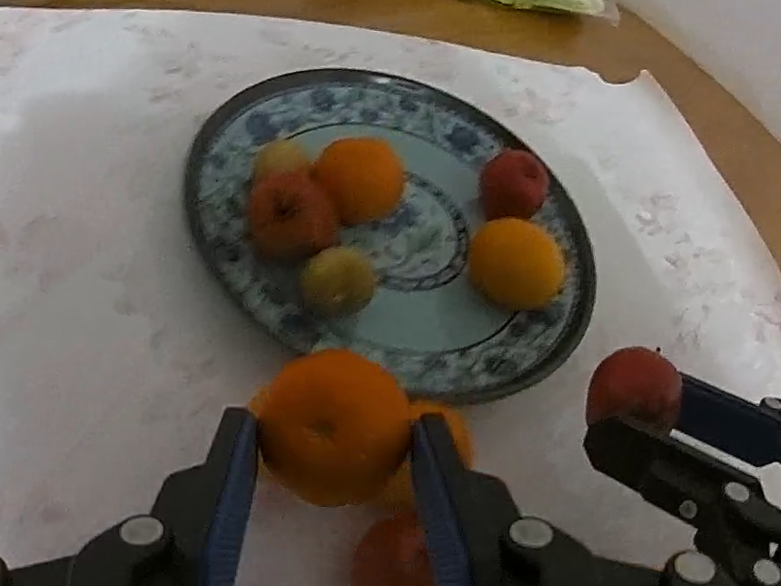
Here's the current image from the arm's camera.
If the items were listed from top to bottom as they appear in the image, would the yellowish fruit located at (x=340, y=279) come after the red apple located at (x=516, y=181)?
yes
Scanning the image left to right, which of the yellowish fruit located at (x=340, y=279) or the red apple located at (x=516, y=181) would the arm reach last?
the red apple
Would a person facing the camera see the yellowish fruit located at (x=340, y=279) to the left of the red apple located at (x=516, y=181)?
no
